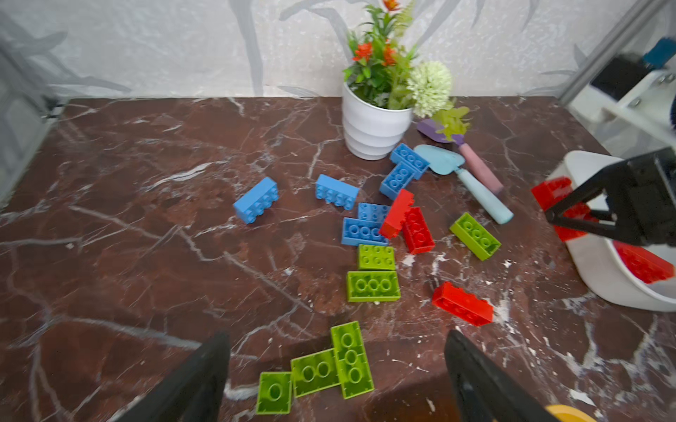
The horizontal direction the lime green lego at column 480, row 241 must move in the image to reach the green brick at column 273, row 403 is left.
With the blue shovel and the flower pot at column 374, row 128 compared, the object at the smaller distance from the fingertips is the flower pot.
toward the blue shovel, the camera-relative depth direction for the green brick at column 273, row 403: farther
